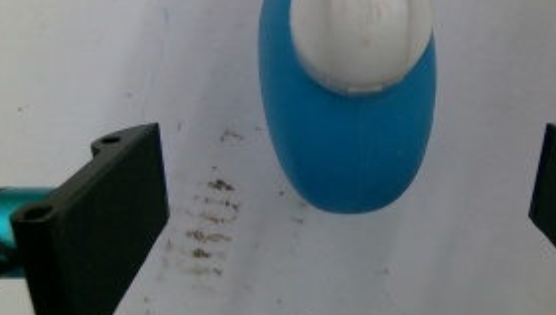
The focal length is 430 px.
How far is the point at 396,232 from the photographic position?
0.917 feet

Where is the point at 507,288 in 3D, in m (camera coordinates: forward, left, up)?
(0.276, -0.151, -0.086)

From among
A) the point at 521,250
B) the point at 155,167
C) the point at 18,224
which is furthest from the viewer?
the point at 521,250

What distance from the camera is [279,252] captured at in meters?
0.282

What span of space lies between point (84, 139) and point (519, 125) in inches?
11.39

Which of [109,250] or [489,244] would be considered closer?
[109,250]

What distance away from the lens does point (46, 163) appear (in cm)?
29.0

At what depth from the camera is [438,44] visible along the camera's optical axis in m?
0.280

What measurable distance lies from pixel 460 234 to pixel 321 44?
228mm

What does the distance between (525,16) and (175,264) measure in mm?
288

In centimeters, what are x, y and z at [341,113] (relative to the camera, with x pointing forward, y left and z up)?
(11.1, -1.7, 1.1)

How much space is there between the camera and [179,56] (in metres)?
0.288

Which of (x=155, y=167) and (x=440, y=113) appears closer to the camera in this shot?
(x=155, y=167)

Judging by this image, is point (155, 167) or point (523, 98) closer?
point (155, 167)

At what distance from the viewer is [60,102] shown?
291 millimetres

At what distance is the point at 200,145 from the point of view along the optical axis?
0.938ft

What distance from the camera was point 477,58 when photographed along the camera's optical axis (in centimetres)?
27.9

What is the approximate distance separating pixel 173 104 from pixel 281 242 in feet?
0.378

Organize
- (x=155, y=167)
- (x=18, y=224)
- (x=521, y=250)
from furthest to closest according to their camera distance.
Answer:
(x=521, y=250)
(x=155, y=167)
(x=18, y=224)

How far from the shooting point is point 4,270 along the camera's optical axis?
0.075 metres

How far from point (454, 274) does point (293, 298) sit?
0.106 metres

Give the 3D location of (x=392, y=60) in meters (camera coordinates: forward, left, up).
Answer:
(0.091, -0.025, 0.021)

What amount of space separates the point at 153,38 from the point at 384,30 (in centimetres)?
23.3
